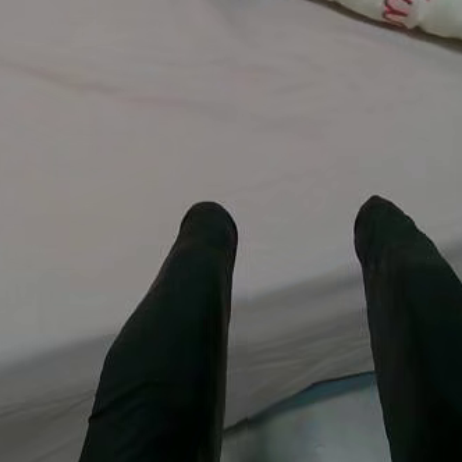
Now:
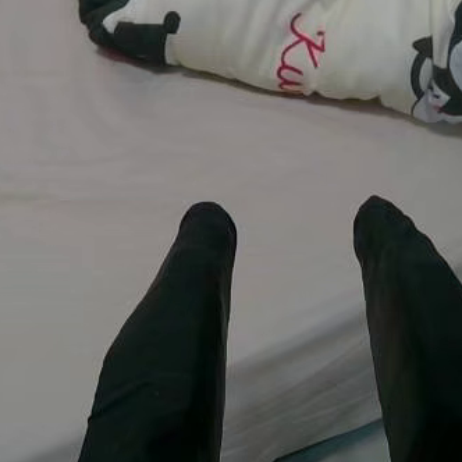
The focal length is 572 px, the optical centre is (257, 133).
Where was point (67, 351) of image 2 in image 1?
[147, 243]
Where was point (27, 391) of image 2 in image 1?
[106, 275]
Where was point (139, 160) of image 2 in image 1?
[230, 69]
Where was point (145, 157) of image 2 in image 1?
[236, 67]
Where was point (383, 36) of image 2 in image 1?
out of view
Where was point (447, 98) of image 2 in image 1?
out of view
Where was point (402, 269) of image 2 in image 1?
on the gripper
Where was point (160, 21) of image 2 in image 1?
out of view
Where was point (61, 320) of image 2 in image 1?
[143, 213]
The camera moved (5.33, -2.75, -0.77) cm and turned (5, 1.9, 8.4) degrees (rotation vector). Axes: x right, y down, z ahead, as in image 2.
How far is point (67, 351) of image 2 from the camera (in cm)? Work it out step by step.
Match in image 1: (147, 243)
Lens distortion: small
With the camera's turn undone = (147, 243) rotated by (-5, -1.9, -8.4) degrees = (146, 313)
Parallax in x = 146 - 67 = 79 px
Pixels from centre = 146 - 257 = -111 px
Depth = (focal length * move right - pixels from centre * move ahead) / parallax = (572 * 5.33 - (-111) * (-0.77)) / 79 = (3048.76 - 85.47) / 79 = 2963.29 / 79 = 37.5 cm
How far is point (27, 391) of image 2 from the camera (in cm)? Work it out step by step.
Match in image 1: (106, 275)
Lens distortion: small
With the camera's turn undone = (106, 275) rotated by (-5, -1.9, -8.4) degrees = (108, 354)
Parallax in x = 108 - 27 = 81 px
Pixels from centre = 108 - 257 = -149 px
Depth = (focal length * move right - pixels from centre * move ahead) / parallax = (572 * 5.33 - (-149) * (-0.77)) / 81 = (3048.76 - 114.73) / 81 = 2934.03 / 81 = 36.2 cm
